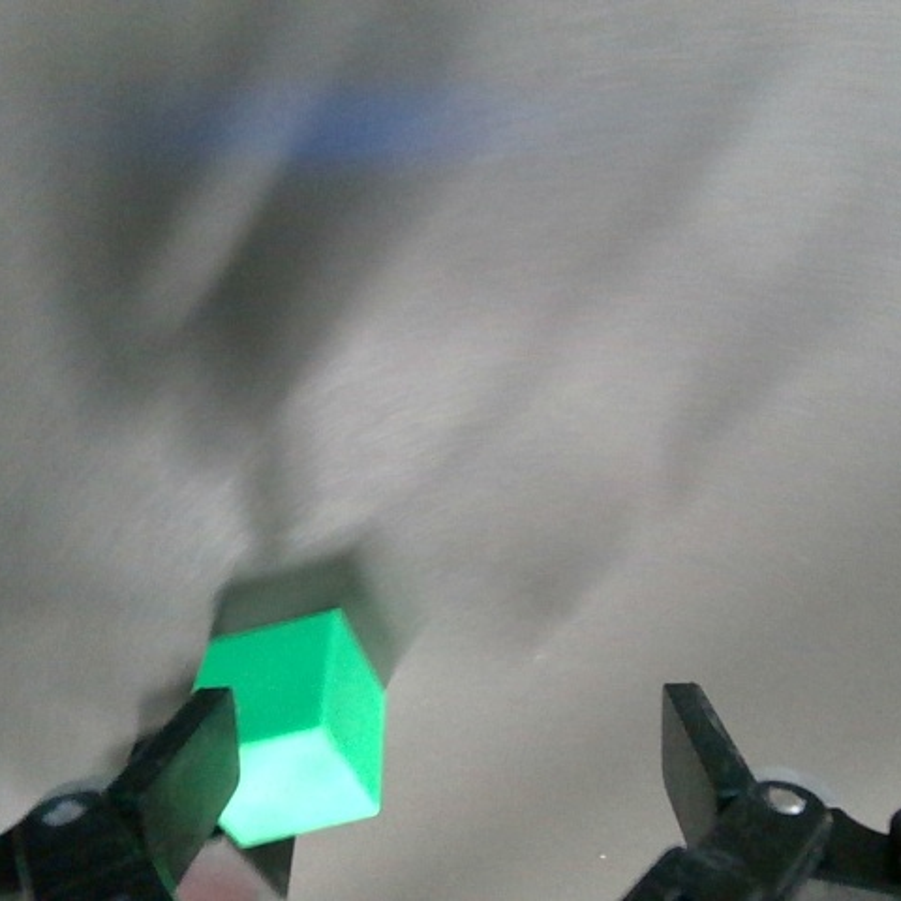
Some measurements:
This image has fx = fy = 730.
State the lateral offset of the green cube @ column 295, row 731 with respect to the gripper tips. (in mm) -> left 31 mm
